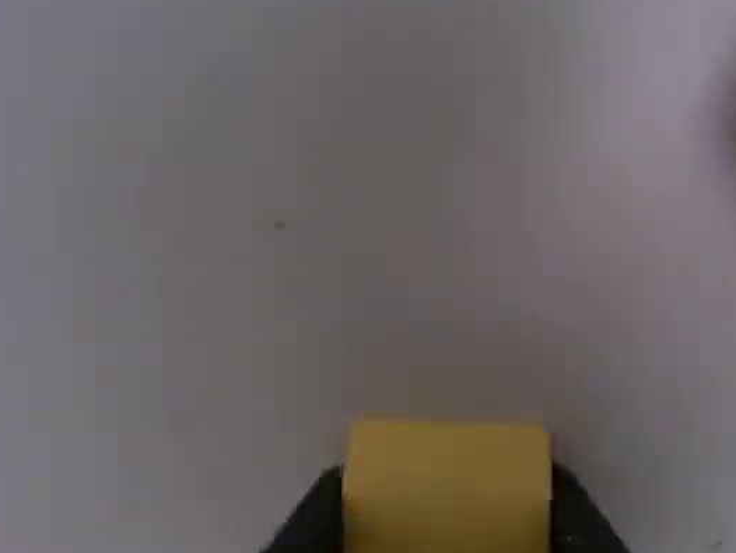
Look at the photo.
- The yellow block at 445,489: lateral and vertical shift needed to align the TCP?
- 0.0 centimetres to the left, then 1.5 centimetres up
